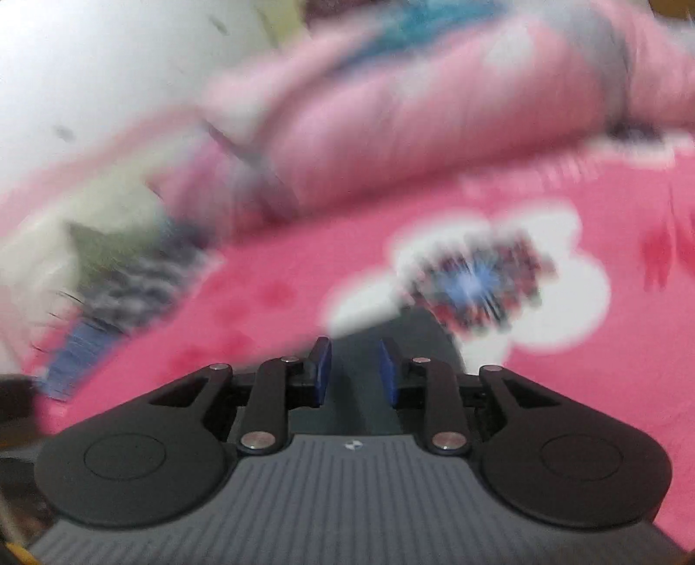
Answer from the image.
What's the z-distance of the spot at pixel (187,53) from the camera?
133.8 centimetres

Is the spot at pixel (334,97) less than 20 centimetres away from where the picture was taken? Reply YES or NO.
NO

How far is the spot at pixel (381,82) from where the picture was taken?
42.9 centimetres

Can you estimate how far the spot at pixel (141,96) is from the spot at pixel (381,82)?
140.5 centimetres

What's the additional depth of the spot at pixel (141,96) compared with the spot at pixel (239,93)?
65.5 centimetres

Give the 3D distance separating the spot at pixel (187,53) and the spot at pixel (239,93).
145.5 centimetres

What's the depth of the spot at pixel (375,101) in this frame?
42.7 centimetres

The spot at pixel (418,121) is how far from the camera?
41.5 centimetres

